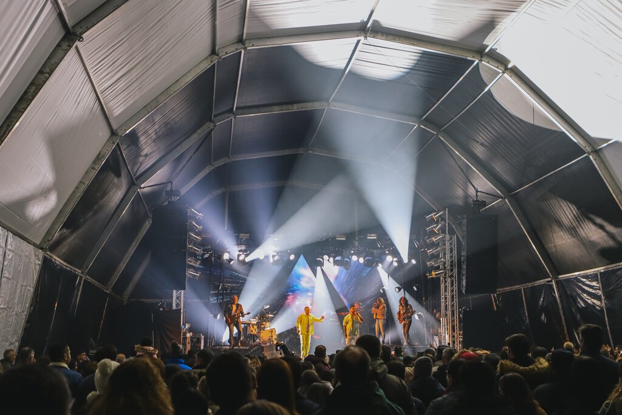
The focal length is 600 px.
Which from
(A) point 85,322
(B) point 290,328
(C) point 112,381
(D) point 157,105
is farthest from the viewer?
(B) point 290,328

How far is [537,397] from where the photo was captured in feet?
14.1

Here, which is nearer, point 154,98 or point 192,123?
point 154,98

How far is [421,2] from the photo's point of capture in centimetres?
1083

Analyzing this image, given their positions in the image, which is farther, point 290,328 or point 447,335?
point 290,328

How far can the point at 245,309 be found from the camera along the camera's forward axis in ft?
72.3

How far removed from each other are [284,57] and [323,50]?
85 centimetres

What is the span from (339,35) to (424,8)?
1.79 meters

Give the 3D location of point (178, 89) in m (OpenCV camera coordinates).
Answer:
(-2.42, -2.17, 10.95)

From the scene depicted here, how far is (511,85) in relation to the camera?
12422mm

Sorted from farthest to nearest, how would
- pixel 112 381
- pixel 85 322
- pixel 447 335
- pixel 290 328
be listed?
pixel 290 328 > pixel 447 335 > pixel 85 322 > pixel 112 381

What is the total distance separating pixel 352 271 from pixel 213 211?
622cm

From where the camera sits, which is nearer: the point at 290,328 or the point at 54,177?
the point at 54,177

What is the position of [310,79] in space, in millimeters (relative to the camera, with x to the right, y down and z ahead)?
(-22, -3052, 14227)

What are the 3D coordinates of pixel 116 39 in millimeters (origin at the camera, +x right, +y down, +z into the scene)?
(-2662, -2308, 8195)

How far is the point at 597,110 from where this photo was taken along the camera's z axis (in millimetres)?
11414

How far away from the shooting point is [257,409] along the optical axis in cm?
201

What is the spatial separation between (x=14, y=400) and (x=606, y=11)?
10.1 meters

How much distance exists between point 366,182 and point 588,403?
17.7 metres

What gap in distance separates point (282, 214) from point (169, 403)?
780 inches

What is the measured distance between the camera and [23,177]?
7867 millimetres

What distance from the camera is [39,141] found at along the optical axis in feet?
25.7

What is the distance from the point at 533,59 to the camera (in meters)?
11.5
